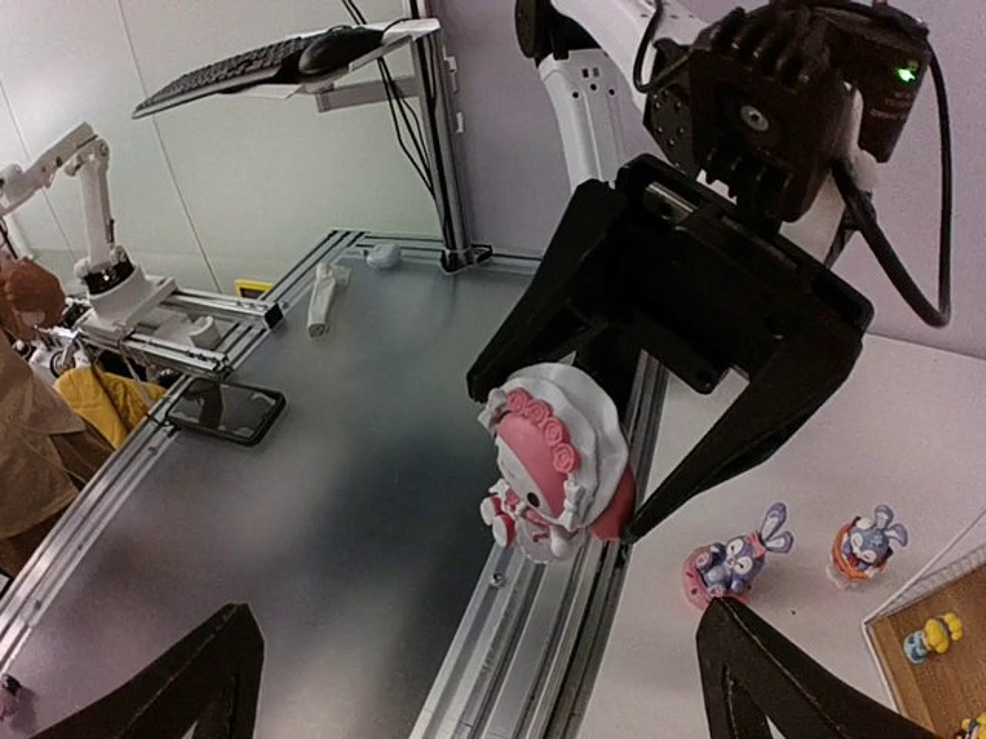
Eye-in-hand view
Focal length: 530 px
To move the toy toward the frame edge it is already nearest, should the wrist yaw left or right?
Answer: left
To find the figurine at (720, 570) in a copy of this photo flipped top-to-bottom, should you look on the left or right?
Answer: right
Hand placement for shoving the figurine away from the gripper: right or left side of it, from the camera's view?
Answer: left
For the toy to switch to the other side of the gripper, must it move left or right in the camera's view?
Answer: left
